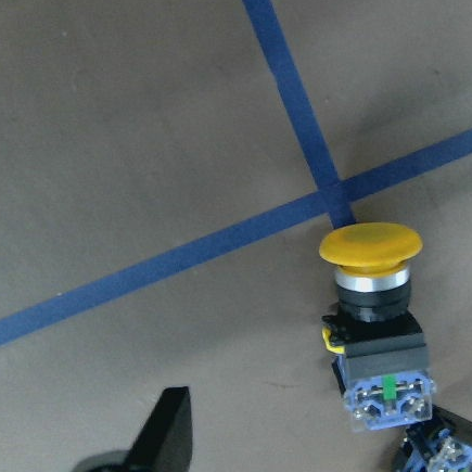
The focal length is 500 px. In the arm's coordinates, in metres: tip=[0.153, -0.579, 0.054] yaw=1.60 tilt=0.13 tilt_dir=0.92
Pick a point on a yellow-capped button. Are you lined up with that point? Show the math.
Yellow-capped button: at (366, 249)
Going straight down, the gripper lands at: (328, 345)
Gap right in the image: about 0.013 m
Gap up in the image: about 0.040 m
Image right, in the arm's axes = (cos(yaw), sin(yaw)) = (cos(1.60), sin(1.60)) = (-0.029, 1.000)
Image up, in the arm's axes = (-sin(yaw), cos(yaw)) = (-1.000, -0.029)
Move = gap right * image right + gap up * image up = 0.013 * (-0.029, 1.000) + 0.040 * (-1.000, -0.029) = (-0.040, 0.012) m
Goal = tip + move = (0.153, -0.579) + (-0.040, 0.012) = (0.113, -0.567) m
Length of the move = sqrt((-0.040)^2 + 0.012^2) = 0.042 m
Lined up (within 0.02 m)? 0.042 >= 0.02, so no
